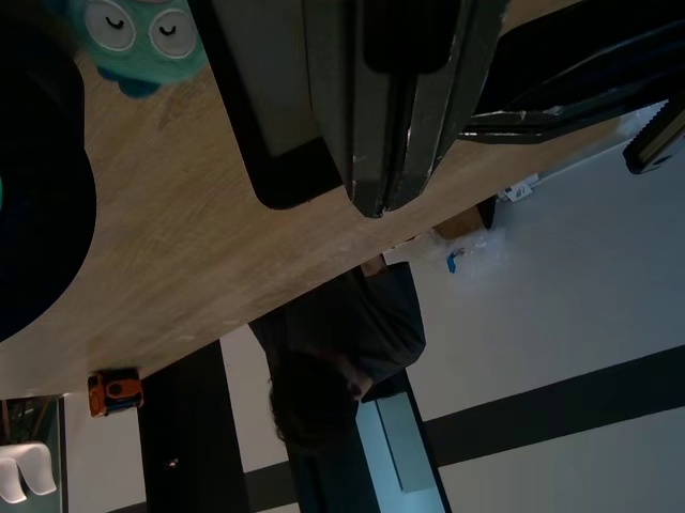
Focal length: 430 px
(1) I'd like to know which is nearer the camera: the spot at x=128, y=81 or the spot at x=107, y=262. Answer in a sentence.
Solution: Weighing the spot at x=128, y=81 against the spot at x=107, y=262 for camera distance, the nearer is the spot at x=128, y=81.
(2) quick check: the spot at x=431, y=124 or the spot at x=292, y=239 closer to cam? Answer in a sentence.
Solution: Of the spot at x=431, y=124 and the spot at x=292, y=239, the camera is closer to the spot at x=431, y=124.
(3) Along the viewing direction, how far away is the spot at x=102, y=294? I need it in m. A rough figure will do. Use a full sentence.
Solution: The distance from the camera to the spot at x=102, y=294 comes out to 0.52 m.
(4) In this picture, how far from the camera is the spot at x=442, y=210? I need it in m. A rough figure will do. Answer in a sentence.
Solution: Measured from the camera, the spot at x=442, y=210 is 0.60 m away.
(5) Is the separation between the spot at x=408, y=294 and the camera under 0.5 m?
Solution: no
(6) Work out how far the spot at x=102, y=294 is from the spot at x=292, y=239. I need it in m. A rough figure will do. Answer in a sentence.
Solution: The distance from the spot at x=102, y=294 to the spot at x=292, y=239 is 0.24 m.
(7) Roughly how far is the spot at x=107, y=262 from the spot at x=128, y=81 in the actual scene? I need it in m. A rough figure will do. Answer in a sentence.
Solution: The segment joining the spot at x=107, y=262 and the spot at x=128, y=81 has a length of 0.29 m.
